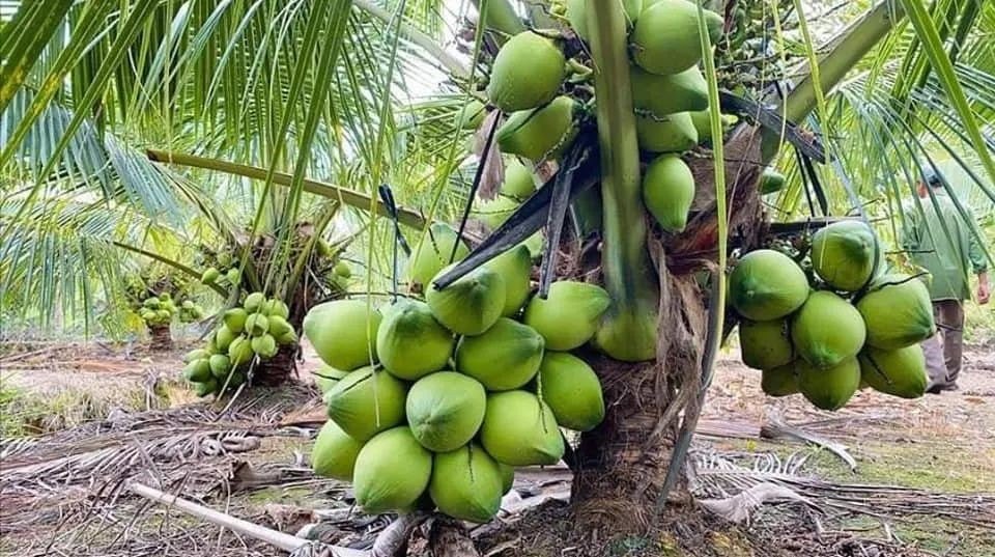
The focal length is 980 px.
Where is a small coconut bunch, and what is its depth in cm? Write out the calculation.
Pixel: (453, 386)
Edges: (312, 454), (606, 307)
Size in pixels = √((606 − 312)² + (454 − 307)²) = 329 px
Real size ≈ 74.1 cm
Distance = focal length × real size ÷ size in pixels = 980 × 74.1 ÷ 329 = 220.7 cm
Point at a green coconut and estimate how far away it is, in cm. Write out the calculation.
Pixel: (767, 285)
Edges: (729, 288), (807, 282)
Size in pixels = √((807 − 729)² + (288 − 282)²) = 78 px
Real size ≈ 19.1 cm
Distance = focal length × real size ÷ size in pixels = 980 × 19.1 ÷ 78 = 240.0 cm
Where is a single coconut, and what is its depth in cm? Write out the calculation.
Pixel: (391, 472)
Edges: (367, 512), (413, 436)
Size in pixels = √((413 − 367)² + (512 − 436)²) = 89 px
Real size ≈ 19.6 cm
Distance = focal length × real size ÷ size in pixels = 980 × 19.6 ÷ 89 = 215.8 cm
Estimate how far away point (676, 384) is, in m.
2.522
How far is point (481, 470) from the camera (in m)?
2.186
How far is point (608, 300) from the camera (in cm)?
234.7
